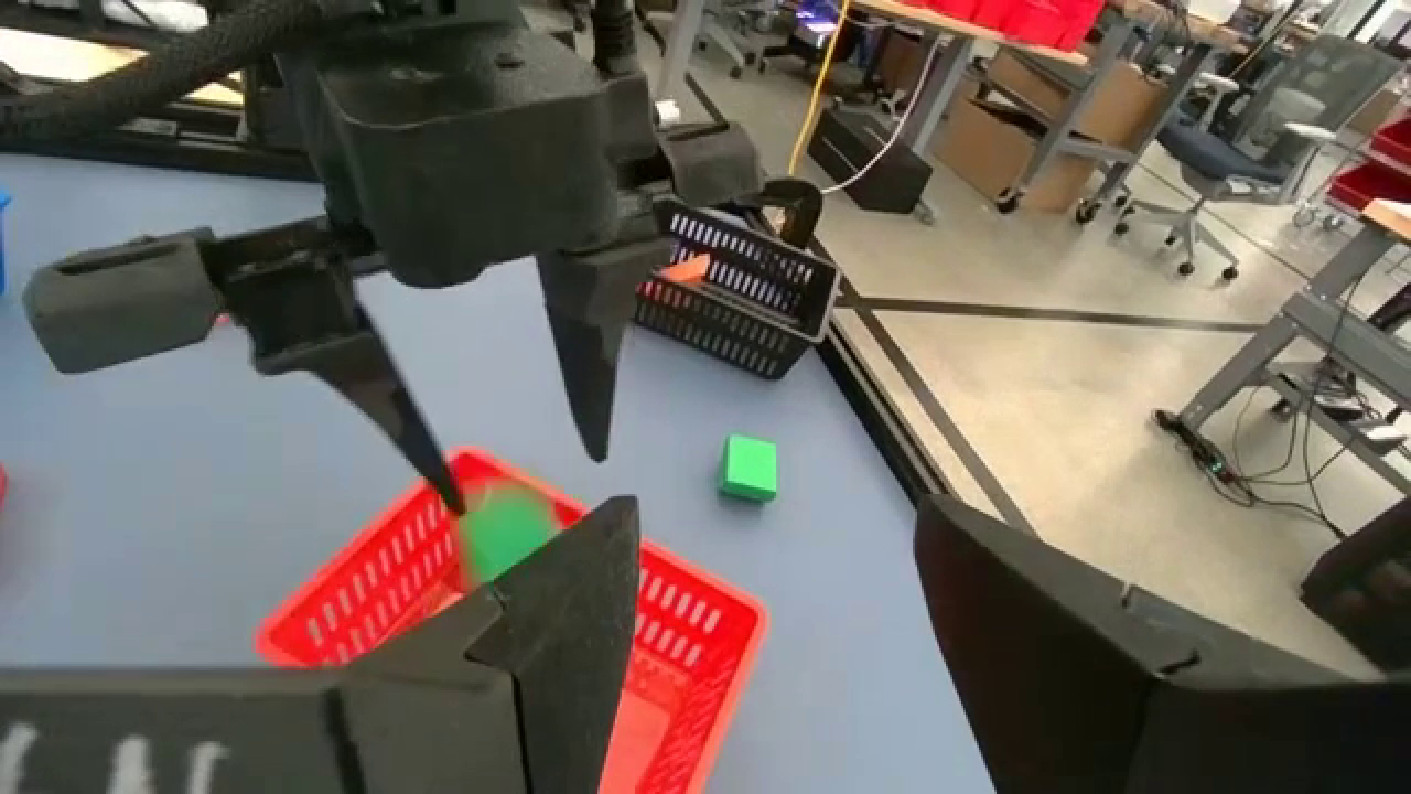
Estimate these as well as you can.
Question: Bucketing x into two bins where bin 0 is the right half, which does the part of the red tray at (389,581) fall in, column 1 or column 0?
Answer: column 1

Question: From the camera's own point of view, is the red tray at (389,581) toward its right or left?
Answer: left

